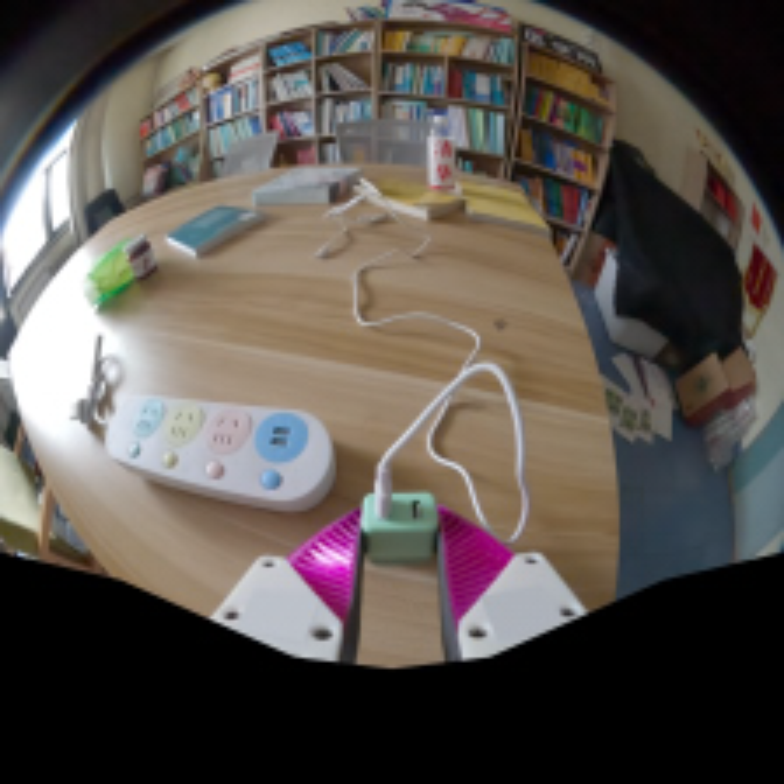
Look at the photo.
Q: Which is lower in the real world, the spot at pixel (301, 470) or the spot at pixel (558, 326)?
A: spot at pixel (558, 326)
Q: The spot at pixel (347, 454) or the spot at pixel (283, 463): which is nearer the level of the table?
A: spot at pixel (347, 454)
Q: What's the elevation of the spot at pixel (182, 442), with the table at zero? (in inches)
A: 1.4
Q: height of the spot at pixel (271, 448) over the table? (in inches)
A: 1.4
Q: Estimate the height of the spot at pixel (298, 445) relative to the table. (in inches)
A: 1.4
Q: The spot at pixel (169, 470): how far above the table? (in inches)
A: 1.4
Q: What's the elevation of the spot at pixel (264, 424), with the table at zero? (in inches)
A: 1.4
